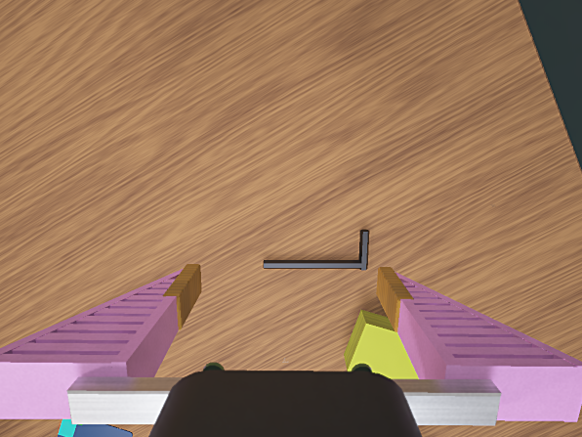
Question: From this vantage point, how far off is the block @ (378, 348)?
Answer: 255 millimeters

Question: Can you estimate how far the point at (574, 425) is from the hex key @ (327, 263)?
Answer: 242 millimeters

Question: Distance between the block @ (378, 348) and the point at (32, 191) please
Answer: 253 millimeters

Question: Find the depth of the hex key @ (327, 263).
Answer: 258 millimeters

Question: How far do you reckon the point at (438, 2) is from the point at (314, 282)?
Answer: 191 millimeters

